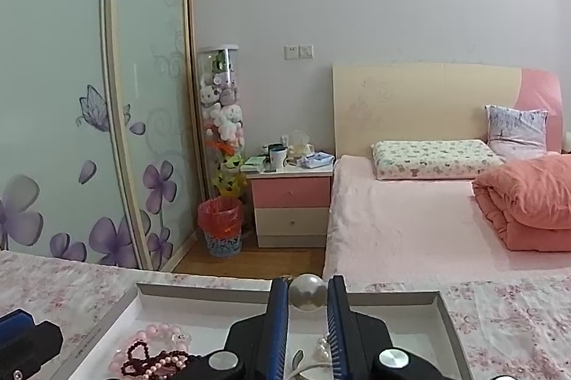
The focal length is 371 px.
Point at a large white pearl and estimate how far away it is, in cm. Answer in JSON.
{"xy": [307, 290], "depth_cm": 11.8}
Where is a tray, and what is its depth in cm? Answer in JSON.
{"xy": [450, 334], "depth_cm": 28.7}
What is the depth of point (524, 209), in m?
0.966
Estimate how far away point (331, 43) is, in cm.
206.5
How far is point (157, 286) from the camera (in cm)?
37.1
